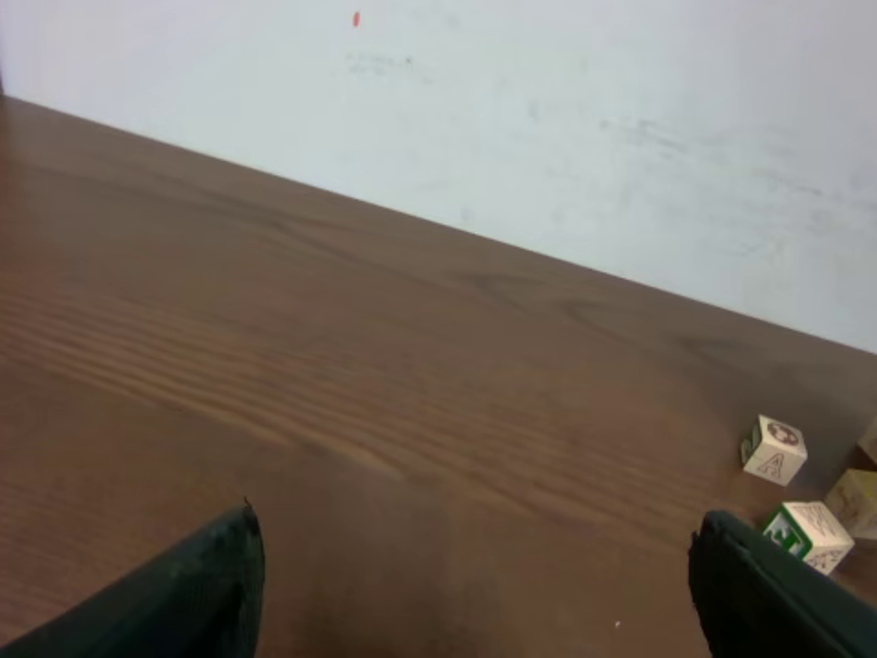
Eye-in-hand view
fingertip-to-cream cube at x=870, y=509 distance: 36.3 centimeters.
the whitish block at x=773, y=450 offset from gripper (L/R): Right 19.0 centimeters.
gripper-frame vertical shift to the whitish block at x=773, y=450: Down 16.6 centimeters.
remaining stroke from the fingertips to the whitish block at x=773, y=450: 23.9 centimeters.
